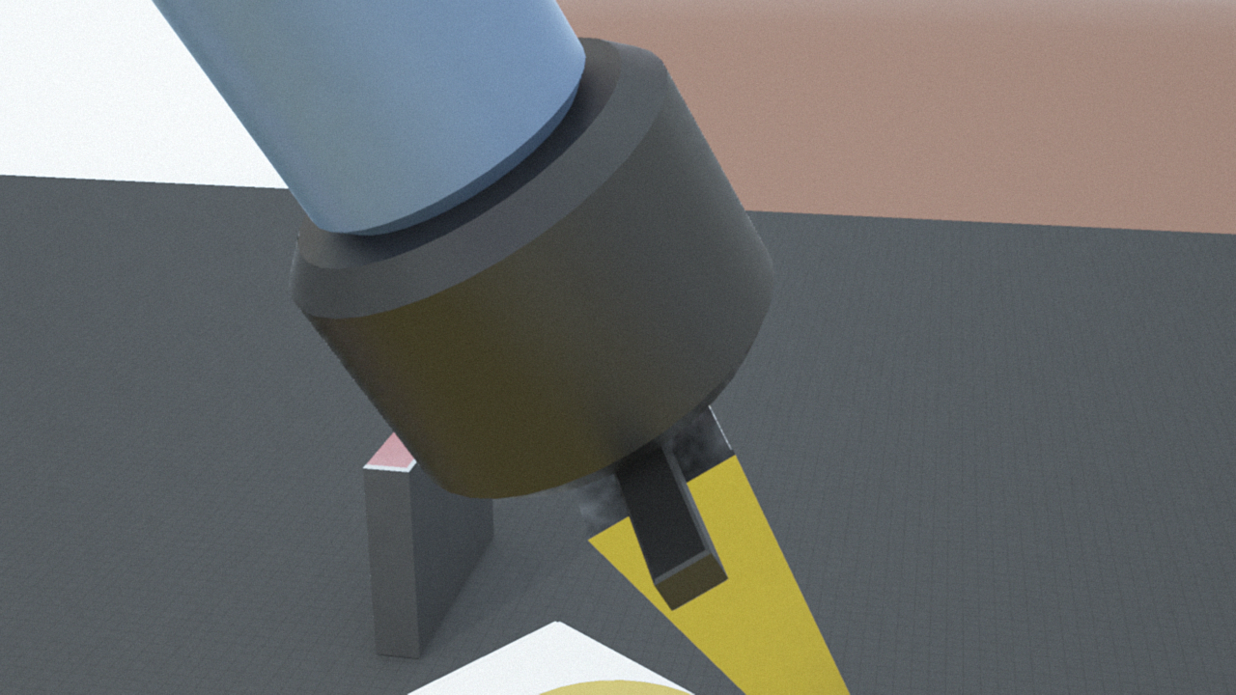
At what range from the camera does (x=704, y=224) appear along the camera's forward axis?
21.5cm

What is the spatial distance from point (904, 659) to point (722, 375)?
2218mm

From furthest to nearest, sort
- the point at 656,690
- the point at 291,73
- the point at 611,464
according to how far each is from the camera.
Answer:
the point at 656,690 > the point at 611,464 > the point at 291,73

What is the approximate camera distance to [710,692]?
7.428 feet

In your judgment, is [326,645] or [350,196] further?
[326,645]

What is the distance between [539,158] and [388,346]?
0.106 feet

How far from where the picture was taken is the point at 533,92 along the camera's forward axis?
20.4 cm

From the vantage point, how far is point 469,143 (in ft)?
0.657

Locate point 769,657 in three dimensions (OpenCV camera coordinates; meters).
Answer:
(0.025, 0.051, 0.255)

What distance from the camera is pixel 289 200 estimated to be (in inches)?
192.35

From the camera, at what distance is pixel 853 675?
230.5 cm

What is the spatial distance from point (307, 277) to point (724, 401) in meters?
3.106

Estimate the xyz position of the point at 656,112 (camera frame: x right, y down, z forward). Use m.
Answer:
(0.005, -0.032, 0.210)

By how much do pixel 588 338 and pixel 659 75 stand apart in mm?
40

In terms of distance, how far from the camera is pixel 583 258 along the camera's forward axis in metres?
0.202

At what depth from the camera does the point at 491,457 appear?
21.7 centimetres

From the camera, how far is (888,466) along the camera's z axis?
2.993 metres

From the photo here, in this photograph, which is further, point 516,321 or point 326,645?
point 326,645

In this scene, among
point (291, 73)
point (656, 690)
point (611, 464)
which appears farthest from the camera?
point (656, 690)

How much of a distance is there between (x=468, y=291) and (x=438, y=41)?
32 mm

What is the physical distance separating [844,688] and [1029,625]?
7.501ft

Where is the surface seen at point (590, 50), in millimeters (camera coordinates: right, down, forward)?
(-4, -44, 227)
